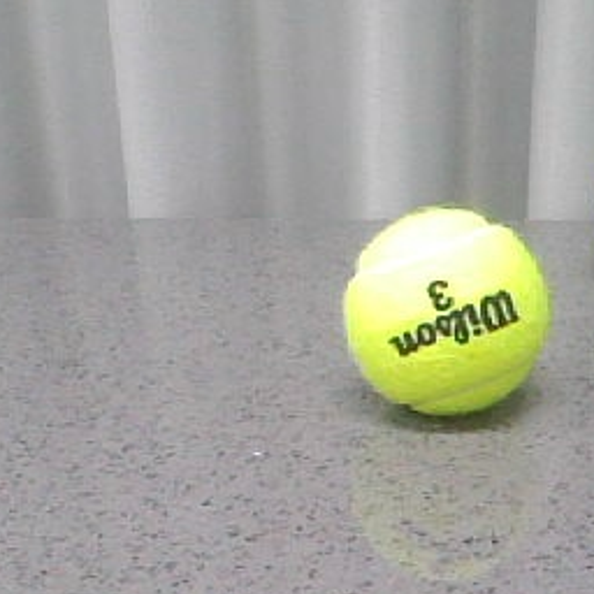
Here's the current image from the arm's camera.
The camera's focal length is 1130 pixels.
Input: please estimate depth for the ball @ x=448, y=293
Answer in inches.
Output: Depth: 13.7 in.
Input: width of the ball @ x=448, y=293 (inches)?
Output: It's about 2.5 in across.
